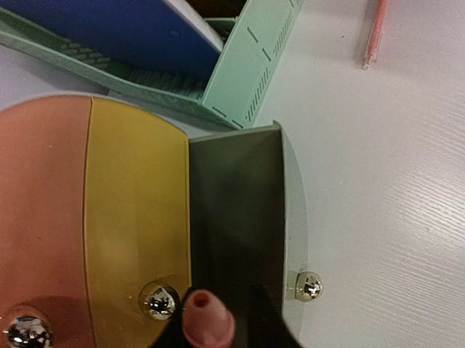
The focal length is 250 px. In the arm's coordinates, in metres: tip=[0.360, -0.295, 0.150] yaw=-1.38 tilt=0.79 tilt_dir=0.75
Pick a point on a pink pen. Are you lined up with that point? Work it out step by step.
Pink pen: at (207, 335)
Going straight down, the gripper lands at: (265, 274)
Error right in the image ≈ 0.009 m (measured in the arm's xy plane; from this camera angle, the point appears left of the landing spot)
Error up in the image ≈ -0.004 m
Image right, in the arm's axes = (cos(yaw), sin(yaw)) = (cos(-1.38), sin(-1.38)) = (0.190, -0.982)
Image up, in the arm's axes = (-sin(yaw), cos(yaw)) = (0.982, 0.190)
Move = error right × image right + error up × image up = 0.009 × (0.190, -0.982) + (-0.004) × (0.982, 0.190) = (-0.002, -0.010) m
New position = tip + move = (0.360, -0.295) + (-0.002, -0.010) = (0.358, -0.305) m
Distance to move = √((-0.002)² + (-0.010)²) = 0.010 m
Lined up (within 0.02 m)? 0.010 < 0.02, so yes
